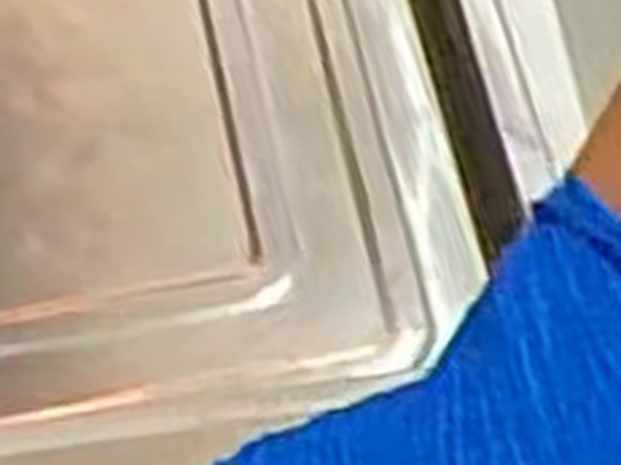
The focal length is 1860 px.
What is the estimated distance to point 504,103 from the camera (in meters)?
0.52

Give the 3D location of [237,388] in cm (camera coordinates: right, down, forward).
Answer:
(-1.9, 4.2, 50.3)

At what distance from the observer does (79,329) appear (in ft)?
1.67

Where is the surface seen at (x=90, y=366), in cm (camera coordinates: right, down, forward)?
(-5.8, 3.5, 49.9)

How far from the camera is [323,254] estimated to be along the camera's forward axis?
516mm

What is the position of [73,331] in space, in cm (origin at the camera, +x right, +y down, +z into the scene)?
(-6.3, 2.7, 50.7)

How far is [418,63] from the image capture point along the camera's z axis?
0.55m

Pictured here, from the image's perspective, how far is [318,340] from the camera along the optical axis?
502 millimetres

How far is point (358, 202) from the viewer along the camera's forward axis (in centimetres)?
52.5

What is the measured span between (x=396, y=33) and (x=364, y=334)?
0.10 m

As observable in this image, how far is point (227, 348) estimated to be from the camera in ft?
1.65

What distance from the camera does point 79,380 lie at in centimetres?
49.6

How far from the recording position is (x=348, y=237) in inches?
20.42
